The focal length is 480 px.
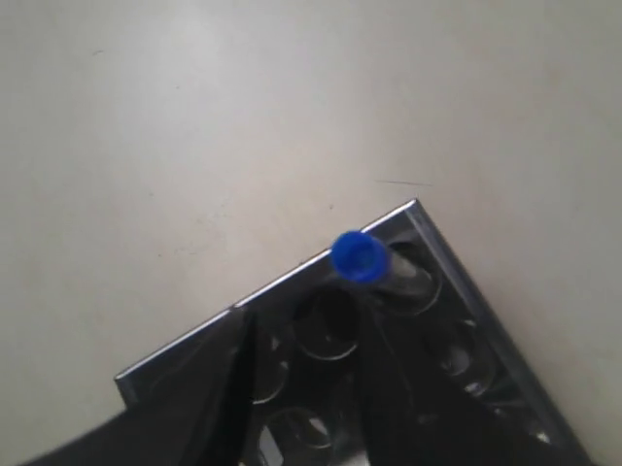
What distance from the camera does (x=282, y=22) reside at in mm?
261

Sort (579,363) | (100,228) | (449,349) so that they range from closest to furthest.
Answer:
(449,349)
(579,363)
(100,228)

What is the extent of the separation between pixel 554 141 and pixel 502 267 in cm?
6.4

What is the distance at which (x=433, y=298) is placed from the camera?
137 mm

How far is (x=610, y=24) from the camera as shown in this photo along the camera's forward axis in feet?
0.750

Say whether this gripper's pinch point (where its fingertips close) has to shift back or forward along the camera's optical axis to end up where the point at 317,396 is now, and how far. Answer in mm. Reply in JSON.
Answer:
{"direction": "forward", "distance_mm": 19}

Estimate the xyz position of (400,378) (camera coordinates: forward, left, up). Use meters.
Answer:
(0.084, -0.016, -0.029)

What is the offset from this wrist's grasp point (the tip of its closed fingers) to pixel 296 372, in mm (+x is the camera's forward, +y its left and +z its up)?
(21, 3, -15)

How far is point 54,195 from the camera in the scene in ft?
0.872

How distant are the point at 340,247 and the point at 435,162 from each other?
0.137 metres

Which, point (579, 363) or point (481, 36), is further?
point (481, 36)

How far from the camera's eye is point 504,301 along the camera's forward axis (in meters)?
0.216

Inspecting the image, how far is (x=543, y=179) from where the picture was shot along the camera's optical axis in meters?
0.222

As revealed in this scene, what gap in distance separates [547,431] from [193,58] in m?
0.237

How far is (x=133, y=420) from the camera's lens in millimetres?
69

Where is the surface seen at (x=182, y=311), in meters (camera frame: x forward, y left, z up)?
(0.241, 0.064, -0.049)

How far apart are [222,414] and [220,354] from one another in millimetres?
15

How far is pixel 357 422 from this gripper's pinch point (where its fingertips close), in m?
0.035

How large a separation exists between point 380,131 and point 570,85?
0.294 ft

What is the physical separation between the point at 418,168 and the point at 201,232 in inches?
4.48

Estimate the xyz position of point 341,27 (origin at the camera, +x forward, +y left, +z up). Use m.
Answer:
(0.254, -0.017, 0.098)

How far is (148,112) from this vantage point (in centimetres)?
26.5

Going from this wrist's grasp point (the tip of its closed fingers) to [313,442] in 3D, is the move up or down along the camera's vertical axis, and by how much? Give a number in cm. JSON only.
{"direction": "down", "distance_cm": 3.4}

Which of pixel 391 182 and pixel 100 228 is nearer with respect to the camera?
pixel 391 182

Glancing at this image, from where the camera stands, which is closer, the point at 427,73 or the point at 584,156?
the point at 584,156

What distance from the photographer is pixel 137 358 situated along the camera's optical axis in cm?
24.0

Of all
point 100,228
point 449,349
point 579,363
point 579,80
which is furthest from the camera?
point 100,228
